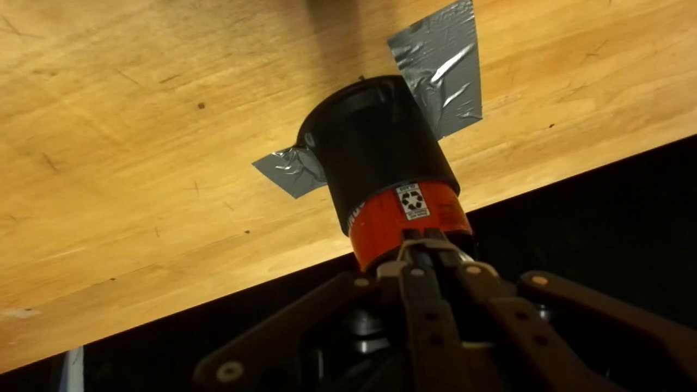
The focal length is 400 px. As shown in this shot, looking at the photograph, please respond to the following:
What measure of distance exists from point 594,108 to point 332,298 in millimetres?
355

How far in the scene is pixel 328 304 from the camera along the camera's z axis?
0.109 m

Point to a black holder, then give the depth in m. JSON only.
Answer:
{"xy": [375, 141], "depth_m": 0.231}

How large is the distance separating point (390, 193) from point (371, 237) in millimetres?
26

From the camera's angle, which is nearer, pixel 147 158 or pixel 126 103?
pixel 126 103

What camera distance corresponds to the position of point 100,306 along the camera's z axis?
42.4 centimetres

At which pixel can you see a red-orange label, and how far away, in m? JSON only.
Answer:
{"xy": [389, 220], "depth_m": 0.207}

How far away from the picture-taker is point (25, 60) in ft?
0.554

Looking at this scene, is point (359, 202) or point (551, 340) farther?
point (359, 202)

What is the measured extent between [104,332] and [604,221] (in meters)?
0.843

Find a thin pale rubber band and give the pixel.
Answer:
(433, 245)

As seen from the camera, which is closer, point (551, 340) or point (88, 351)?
point (551, 340)

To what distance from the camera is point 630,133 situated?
1.413ft

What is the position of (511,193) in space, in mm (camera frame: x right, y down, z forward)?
(192, -5, 474)

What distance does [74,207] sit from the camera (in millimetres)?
268

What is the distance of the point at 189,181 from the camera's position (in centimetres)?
28.1

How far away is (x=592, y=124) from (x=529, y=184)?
3.93 inches

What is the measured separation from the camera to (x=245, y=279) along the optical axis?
470 mm

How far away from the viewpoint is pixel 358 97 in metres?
0.242

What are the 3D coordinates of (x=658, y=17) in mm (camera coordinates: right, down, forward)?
(211, -123, 273)
